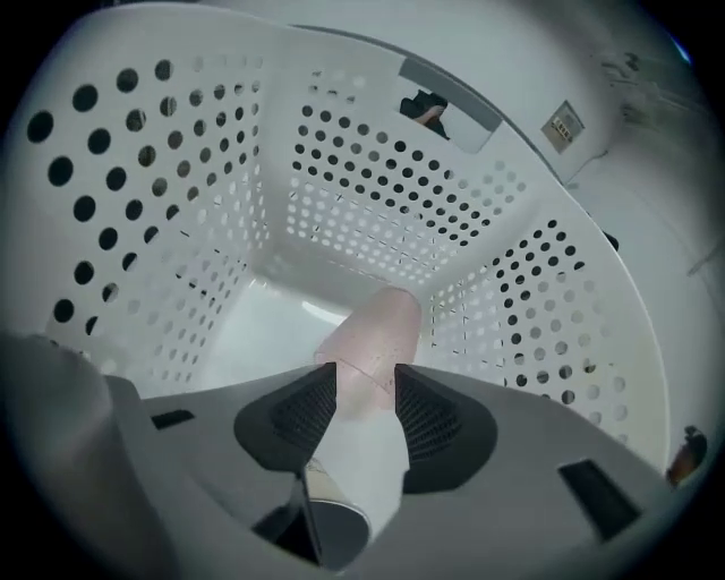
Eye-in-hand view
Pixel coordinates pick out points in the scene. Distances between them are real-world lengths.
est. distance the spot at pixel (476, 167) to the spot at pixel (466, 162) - 1.0 cm
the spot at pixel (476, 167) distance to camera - 11.1 cm
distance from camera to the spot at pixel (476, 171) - 11.4 cm
